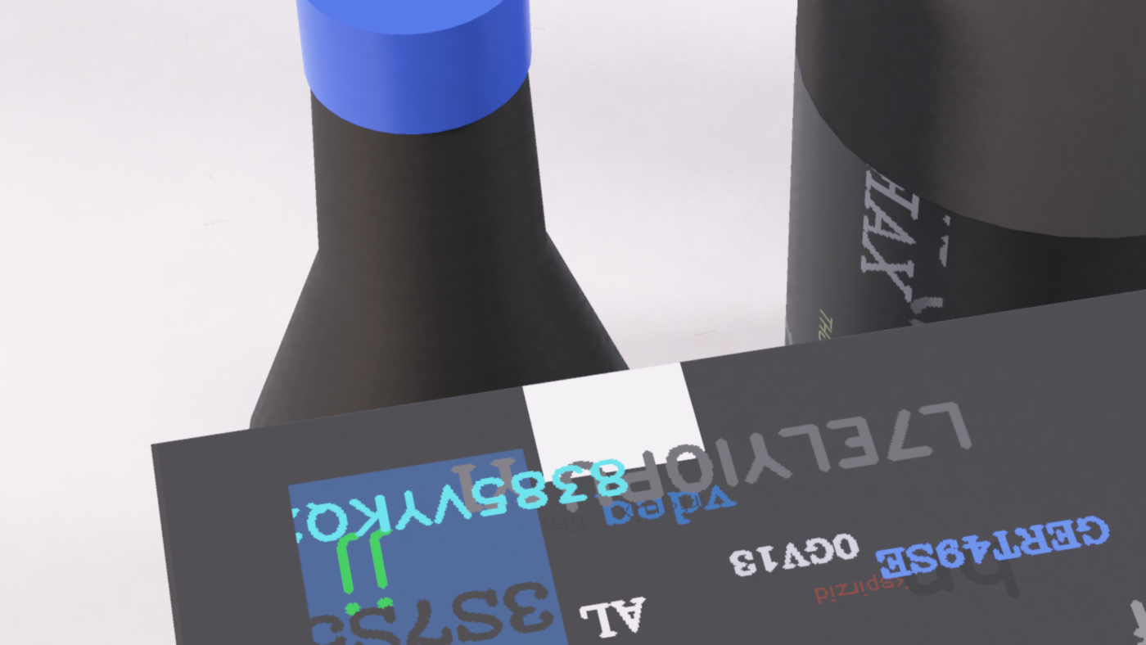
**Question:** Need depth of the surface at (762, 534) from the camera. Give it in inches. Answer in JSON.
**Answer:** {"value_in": 14.2}

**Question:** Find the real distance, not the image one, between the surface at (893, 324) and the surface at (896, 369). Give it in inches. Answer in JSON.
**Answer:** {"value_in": 5.1}

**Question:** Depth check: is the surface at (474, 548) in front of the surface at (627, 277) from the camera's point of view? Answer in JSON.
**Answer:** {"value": true}

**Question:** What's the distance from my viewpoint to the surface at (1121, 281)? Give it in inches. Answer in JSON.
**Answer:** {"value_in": 18.9}

